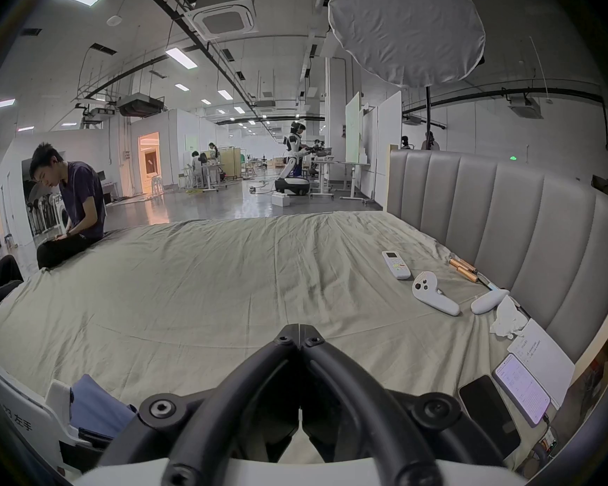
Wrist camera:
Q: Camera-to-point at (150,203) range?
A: 4.17 m
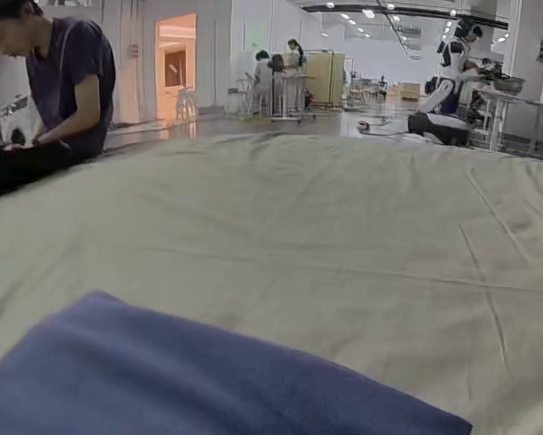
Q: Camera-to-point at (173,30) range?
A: 7.04 m
